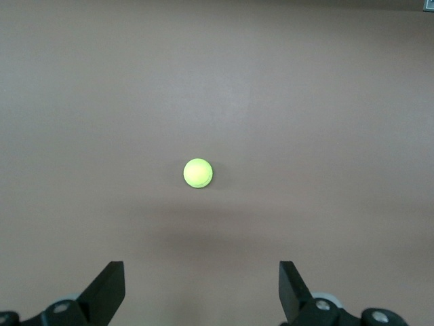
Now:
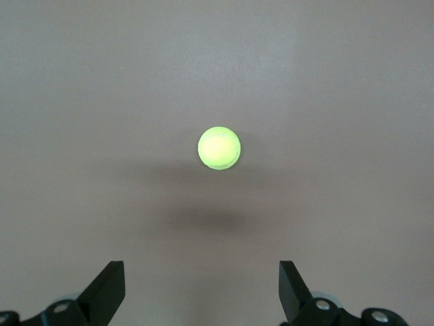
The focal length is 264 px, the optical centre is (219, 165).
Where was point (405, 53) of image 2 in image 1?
[319, 108]
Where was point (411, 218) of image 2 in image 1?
[338, 221]
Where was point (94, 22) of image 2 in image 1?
[115, 92]
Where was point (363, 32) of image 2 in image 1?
[291, 95]
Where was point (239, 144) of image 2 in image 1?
[211, 170]
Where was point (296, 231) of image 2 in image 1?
[256, 233]
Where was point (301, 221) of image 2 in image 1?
[259, 225]
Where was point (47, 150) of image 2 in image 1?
[78, 176]
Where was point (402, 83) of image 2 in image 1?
[320, 128]
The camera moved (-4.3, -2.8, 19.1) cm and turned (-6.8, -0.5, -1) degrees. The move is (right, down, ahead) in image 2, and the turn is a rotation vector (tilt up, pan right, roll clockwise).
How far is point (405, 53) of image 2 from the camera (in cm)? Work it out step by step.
Same point in image 1: (319, 108)
Lens distortion: small
Corrected for the turn = (319, 108) rotated by (6.8, 0.5, 1) degrees = (326, 76)
Disparity in x = 326 - 405 = -79 px
Pixels from centre = 326 - 219 = 107 px
Depth = (focal length × move right - pixels from centre × move ahead) / disparity = (264 × (-4.3) - 107 × 19.1) / (-79) = (-1135.2 - 2043.7) / (-79) = -3178.9 / (-79) = 40.2 cm
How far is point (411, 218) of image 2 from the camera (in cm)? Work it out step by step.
Same point in image 1: (338, 221)
Lens distortion: small
Corrected for the turn = (338, 221) rotated by (6.8, 0.5, 1) degrees = (338, 191)
Disparity in x = 338 - 411 = -73 px
Pixels from centre = 338 - 219 = 119 px
Depth = (focal length × move right - pixels from centre × move ahead) / disparity = (264 × (-4.3) - 119 × 19.1) / (-73) = (-1135.2 - 2272.9) / (-73) = -3408.1 / (-73) = 46.7 cm
